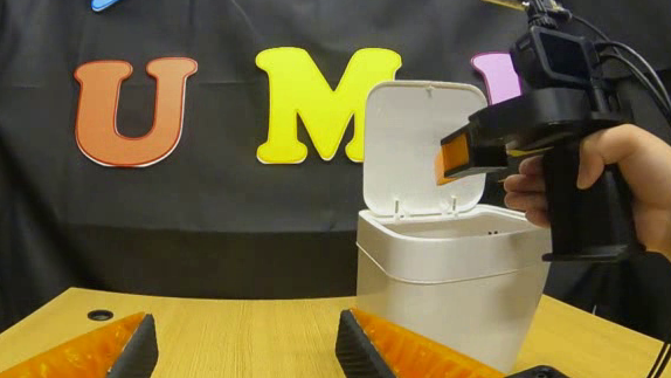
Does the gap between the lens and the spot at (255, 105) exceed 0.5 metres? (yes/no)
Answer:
yes
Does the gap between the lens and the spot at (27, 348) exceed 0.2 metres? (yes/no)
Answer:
yes
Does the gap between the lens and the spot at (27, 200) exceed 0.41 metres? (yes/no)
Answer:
yes
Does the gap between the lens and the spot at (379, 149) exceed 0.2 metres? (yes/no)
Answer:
yes
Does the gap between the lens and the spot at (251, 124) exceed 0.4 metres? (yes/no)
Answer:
yes
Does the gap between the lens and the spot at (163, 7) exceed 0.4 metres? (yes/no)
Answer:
yes
